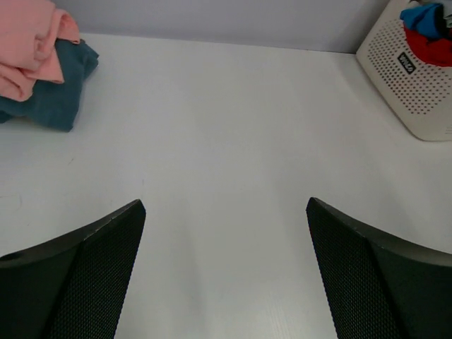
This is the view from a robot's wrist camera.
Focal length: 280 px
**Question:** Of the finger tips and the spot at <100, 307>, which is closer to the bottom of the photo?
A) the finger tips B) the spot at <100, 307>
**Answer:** B) the spot at <100, 307>

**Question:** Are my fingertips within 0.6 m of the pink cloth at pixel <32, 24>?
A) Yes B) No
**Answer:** A) Yes

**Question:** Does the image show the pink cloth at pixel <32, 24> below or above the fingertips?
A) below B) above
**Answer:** B) above

